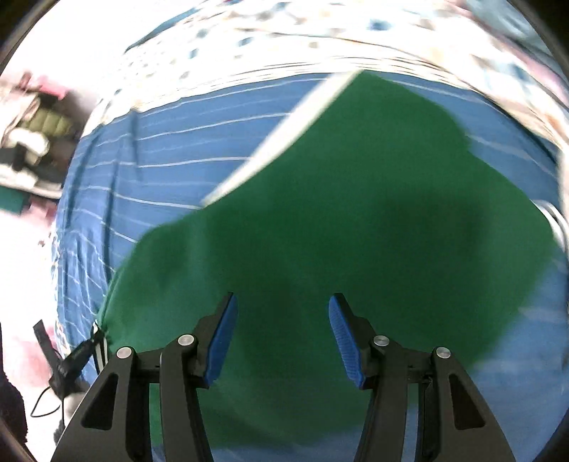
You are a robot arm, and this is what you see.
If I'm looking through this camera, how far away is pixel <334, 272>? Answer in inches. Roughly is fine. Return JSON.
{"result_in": 6}
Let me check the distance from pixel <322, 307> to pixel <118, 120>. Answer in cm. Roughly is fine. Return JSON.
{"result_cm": 46}
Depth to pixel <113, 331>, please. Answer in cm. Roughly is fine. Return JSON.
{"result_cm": 18}
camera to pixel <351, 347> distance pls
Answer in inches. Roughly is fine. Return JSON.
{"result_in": 3}
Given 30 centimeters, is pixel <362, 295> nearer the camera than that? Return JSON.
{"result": true}
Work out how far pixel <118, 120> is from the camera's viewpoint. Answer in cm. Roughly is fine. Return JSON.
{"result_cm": 29}
